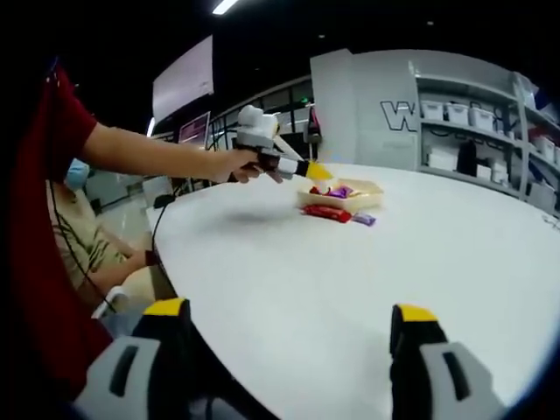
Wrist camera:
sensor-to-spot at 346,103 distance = 213.1 cm
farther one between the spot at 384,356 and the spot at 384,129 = The spot at 384,129
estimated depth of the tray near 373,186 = 43.1 cm
